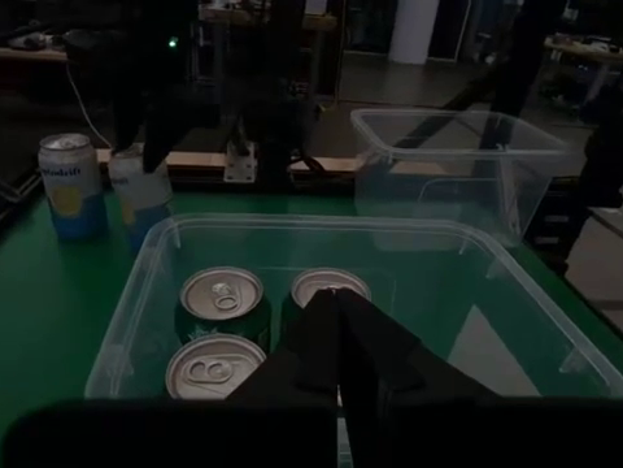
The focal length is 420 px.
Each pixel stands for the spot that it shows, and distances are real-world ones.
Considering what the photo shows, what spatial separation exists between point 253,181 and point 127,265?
0.26 m

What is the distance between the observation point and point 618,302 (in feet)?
6.29

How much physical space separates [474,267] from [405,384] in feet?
0.92

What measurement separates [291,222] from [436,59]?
16.839 ft

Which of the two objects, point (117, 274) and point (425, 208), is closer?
point (117, 274)

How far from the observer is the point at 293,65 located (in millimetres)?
614

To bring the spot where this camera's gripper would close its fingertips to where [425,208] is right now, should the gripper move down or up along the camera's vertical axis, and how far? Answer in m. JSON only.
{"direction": "up", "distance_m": 0.053}

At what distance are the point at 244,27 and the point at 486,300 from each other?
102.44 inches

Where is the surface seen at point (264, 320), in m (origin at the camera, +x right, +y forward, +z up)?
(-0.031, 0.268, -0.055)

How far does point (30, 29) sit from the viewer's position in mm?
2128

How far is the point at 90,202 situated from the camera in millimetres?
500

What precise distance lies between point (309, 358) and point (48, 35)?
2.71 meters

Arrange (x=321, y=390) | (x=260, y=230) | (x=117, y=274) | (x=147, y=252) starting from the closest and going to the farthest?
(x=321, y=390) → (x=147, y=252) → (x=260, y=230) → (x=117, y=274)

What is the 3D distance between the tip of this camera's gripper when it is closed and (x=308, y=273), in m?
0.19

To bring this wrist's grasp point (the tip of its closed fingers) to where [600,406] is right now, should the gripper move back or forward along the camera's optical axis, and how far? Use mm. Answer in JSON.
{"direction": "back", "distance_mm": 74}

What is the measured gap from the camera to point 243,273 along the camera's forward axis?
292 millimetres

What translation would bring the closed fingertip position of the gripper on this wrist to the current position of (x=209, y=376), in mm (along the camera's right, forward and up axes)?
(-57, 103, -53)

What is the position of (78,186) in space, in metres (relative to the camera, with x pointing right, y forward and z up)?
(-0.277, 0.483, 0.056)

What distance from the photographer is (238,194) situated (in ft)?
2.22

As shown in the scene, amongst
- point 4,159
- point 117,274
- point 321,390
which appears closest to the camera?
point 321,390

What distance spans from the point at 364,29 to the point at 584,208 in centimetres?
448.9

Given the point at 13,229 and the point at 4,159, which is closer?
the point at 13,229

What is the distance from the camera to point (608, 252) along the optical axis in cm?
229.5

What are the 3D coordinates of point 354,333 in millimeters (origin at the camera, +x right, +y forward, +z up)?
(8, 80, -19)

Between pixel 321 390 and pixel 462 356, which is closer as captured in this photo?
pixel 321 390

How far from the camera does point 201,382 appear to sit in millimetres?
210

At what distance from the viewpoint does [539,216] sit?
0.79 metres
